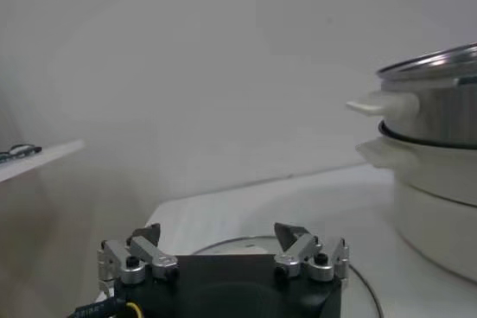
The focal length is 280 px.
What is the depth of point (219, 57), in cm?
63.2
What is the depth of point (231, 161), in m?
0.694
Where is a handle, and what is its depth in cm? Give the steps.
Location: (393, 105)
Endpoints: (348, 102), (419, 106)
Size in the image = √((419 − 348)² + (106 − 102)²) = 71 px
Real size ≈ 7.8 cm
Depth = focal length × real size / size in the image = 280 × 7.8 / 71 = 30.8 cm
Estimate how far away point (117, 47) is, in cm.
65.1
